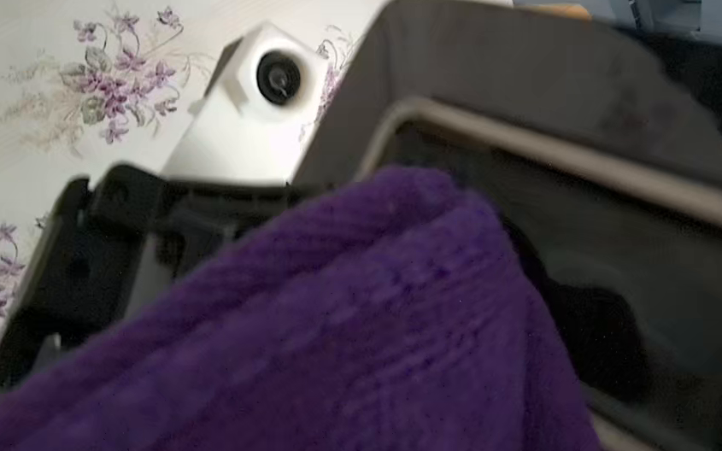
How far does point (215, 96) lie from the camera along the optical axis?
0.225m

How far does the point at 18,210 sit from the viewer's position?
0.630 metres

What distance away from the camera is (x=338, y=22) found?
0.652 meters

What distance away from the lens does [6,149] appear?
0.609 meters

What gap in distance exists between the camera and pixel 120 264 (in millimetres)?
187

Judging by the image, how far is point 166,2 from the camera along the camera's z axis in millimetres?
602

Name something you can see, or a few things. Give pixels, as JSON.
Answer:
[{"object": "purple cloth", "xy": [275, 417]}]

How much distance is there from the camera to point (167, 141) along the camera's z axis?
0.645 meters
